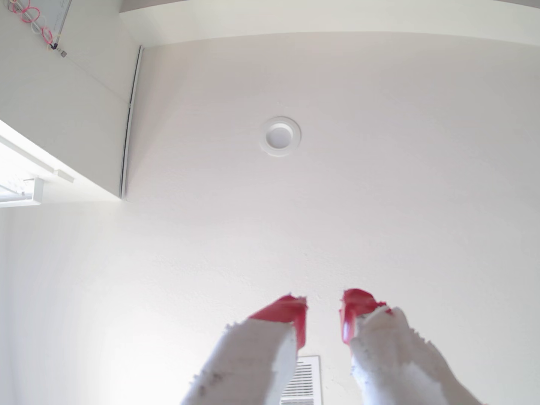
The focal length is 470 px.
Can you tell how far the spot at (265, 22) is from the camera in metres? 2.00 metres
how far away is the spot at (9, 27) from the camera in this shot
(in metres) 1.09 metres
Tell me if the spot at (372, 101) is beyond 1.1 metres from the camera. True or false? True
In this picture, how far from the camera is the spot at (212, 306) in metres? 1.78 metres
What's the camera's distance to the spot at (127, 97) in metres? 2.03 metres
